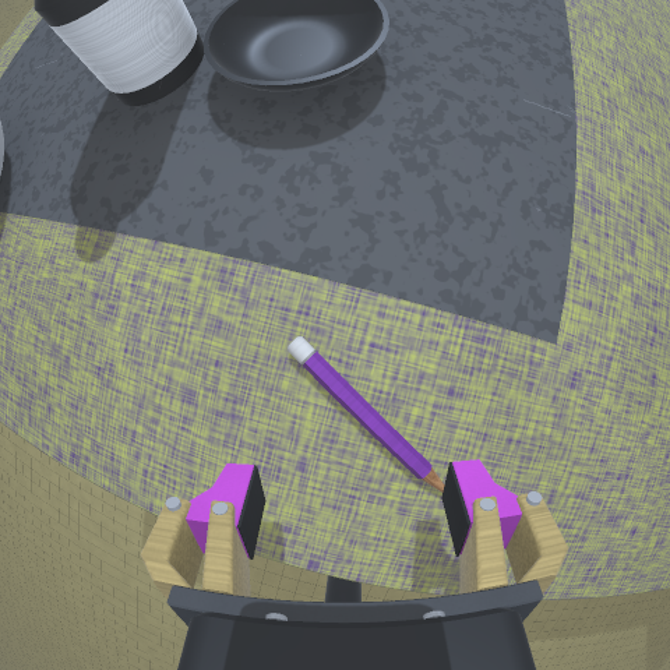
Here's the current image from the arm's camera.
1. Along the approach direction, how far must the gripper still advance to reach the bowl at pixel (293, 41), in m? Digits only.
0.133
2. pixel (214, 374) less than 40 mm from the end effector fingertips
no
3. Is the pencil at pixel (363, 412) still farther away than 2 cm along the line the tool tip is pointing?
yes
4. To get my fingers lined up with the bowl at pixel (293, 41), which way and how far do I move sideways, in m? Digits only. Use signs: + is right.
-0.033
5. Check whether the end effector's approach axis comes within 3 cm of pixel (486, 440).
no
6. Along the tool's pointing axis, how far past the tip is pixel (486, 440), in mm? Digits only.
39
